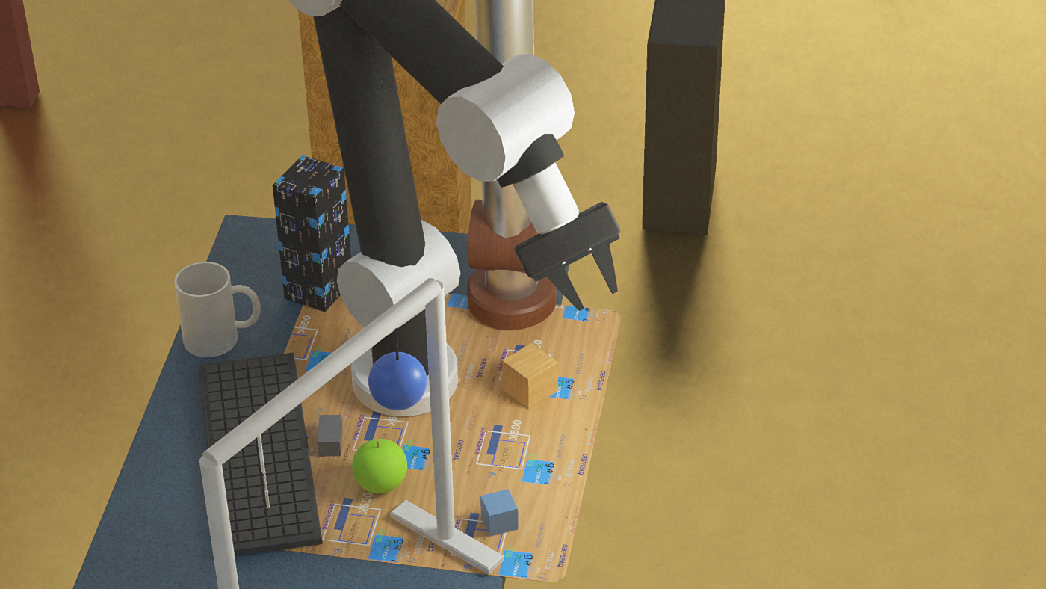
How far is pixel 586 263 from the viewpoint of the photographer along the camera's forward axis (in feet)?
14.387

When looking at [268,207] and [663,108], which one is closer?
[663,108]

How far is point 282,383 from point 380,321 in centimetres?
56.4

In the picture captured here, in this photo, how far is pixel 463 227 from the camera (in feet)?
14.303

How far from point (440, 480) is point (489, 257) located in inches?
16.97

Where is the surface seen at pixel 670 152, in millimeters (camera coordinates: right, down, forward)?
(294, -283, 4329)

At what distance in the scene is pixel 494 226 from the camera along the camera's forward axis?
2945 millimetres

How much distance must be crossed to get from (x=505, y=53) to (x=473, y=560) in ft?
2.089

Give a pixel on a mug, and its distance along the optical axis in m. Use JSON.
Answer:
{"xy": [210, 309], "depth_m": 2.939}

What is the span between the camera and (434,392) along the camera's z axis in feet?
8.355

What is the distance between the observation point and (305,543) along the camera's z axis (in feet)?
8.880

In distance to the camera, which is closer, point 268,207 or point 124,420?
point 124,420

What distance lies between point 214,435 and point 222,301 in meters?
0.201

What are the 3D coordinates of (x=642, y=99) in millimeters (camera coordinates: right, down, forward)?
(266, -432, 4830)

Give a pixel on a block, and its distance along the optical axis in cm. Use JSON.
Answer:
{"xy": [329, 435], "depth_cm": 282.9}

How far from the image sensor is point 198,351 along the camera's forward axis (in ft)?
9.802

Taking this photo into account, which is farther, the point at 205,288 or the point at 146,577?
the point at 205,288

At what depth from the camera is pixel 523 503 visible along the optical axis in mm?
2765

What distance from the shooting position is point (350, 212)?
4.318 metres
